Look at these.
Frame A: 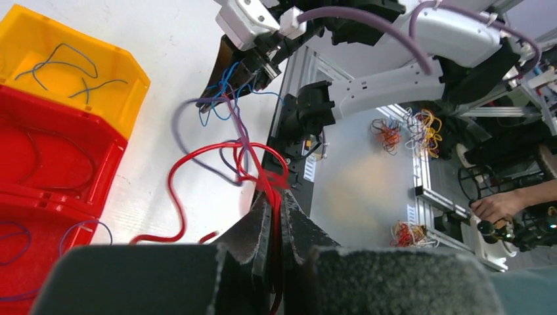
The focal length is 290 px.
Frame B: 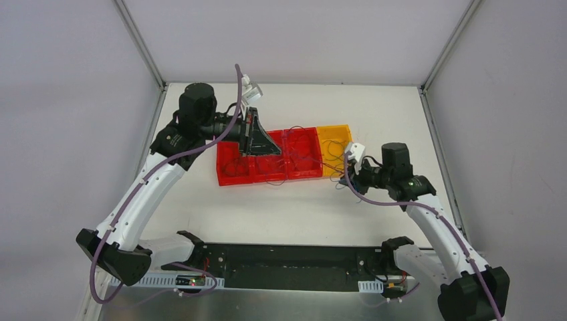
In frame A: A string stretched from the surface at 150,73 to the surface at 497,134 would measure 3417 millimetres.
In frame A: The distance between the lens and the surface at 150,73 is 525 millimetres.
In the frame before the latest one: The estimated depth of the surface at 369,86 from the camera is 503 millimetres.
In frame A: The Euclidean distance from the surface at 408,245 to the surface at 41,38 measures 823 millimetres.
